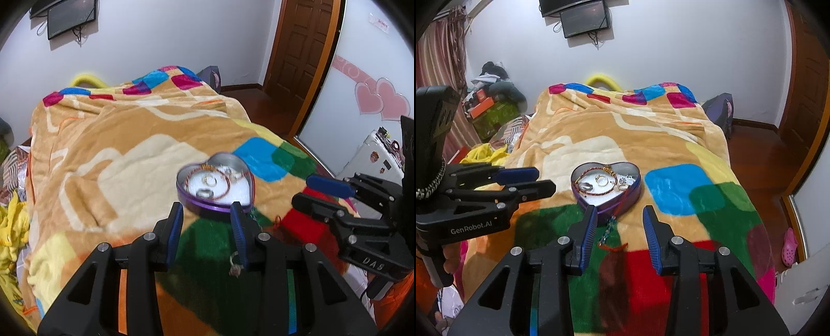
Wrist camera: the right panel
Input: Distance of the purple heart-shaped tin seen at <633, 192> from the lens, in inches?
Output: I'd say 8.1 in.
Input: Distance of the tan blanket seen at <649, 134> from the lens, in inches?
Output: I'd say 13.3 in.
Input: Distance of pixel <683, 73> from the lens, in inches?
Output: I'd say 43.7 in.
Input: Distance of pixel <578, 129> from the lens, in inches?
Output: I'd say 14.4 in.
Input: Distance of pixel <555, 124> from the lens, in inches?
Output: I'd say 16.2 in.
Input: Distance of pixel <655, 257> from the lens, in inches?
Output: I'd say 3.0 in.
